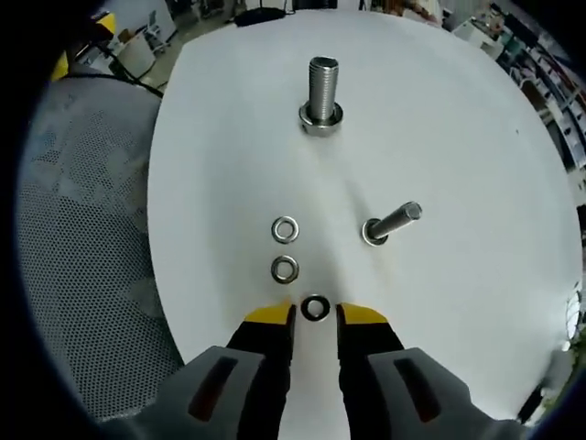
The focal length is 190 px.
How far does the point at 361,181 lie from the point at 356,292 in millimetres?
85

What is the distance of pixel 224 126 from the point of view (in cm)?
16.2

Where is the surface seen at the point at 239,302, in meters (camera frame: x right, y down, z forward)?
(-0.048, 0.060, 0.126)

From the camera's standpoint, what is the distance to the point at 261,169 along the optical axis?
0.490ft

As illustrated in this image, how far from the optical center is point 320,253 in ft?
0.438

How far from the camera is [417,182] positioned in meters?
0.146

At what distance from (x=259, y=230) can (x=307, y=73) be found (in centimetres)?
18.8

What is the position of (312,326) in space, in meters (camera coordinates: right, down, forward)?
(0.005, 0.074, 0.121)

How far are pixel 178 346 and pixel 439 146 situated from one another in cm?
31.4

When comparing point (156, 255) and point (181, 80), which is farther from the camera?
point (181, 80)

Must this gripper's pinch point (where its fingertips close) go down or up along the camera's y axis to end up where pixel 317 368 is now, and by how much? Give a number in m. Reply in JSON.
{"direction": "down", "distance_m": 0.054}

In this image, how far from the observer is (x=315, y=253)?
134 mm

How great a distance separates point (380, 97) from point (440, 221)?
0.144m

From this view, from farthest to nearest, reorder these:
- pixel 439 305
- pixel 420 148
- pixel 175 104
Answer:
pixel 175 104
pixel 420 148
pixel 439 305

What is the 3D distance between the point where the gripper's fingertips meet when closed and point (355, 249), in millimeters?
43

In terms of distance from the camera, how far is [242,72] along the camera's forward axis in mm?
185

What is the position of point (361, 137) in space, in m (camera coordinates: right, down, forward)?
(0.050, -0.073, 0.156)

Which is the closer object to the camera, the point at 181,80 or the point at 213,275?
the point at 213,275

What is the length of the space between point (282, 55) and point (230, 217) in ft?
0.763

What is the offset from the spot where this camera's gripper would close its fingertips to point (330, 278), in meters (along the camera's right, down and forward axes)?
(0.006, -0.015, 0.002)

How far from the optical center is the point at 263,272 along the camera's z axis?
131 millimetres

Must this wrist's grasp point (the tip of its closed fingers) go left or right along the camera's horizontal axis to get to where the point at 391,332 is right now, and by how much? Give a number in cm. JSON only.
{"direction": "right", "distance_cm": 2.9}

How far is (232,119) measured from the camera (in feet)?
0.537

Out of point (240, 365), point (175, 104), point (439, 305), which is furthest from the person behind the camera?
point (175, 104)

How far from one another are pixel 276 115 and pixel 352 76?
0.110 metres

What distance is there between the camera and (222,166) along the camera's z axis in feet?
0.496

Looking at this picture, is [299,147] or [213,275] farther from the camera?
[299,147]
